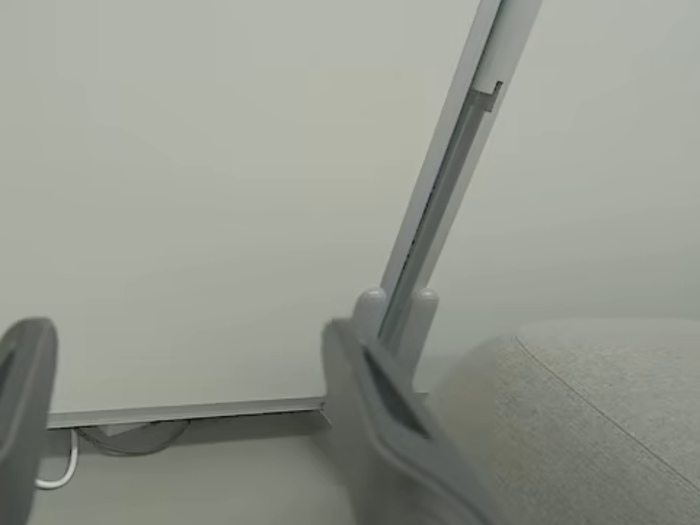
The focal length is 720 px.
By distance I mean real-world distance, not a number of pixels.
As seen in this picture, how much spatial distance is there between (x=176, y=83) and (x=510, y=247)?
507mm

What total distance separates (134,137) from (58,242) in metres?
0.124

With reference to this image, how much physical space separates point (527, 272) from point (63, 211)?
0.624 m

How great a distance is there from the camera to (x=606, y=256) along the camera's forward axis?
3.503 ft

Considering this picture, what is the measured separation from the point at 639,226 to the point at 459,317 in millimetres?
289

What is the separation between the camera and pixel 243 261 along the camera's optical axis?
768 millimetres

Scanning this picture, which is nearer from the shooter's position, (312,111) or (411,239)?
(312,111)

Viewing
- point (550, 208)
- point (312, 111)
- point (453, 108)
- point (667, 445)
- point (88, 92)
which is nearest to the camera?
point (667, 445)

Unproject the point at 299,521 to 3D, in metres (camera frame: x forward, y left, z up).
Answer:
(0.819, 0.058, -0.300)

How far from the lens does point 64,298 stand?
675 mm

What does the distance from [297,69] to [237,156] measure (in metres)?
0.101

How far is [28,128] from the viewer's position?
586mm

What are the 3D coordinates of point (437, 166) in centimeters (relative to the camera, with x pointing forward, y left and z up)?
(84.4, -9.5, 10.9)

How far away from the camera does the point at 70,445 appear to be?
796 mm

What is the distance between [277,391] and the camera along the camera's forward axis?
886mm

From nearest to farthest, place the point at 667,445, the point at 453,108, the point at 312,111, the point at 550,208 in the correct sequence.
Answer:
the point at 667,445 < the point at 312,111 < the point at 453,108 < the point at 550,208

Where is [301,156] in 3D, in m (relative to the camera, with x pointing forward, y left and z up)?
(0.744, 0.050, 0.110)

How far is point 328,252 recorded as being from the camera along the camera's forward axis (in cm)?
82.2

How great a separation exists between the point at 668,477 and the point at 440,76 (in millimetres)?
458

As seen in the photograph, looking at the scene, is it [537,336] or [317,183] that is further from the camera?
[317,183]

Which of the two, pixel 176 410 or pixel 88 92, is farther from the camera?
pixel 176 410

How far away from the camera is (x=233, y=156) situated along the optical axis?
70.3 cm

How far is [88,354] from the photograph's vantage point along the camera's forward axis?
0.719m
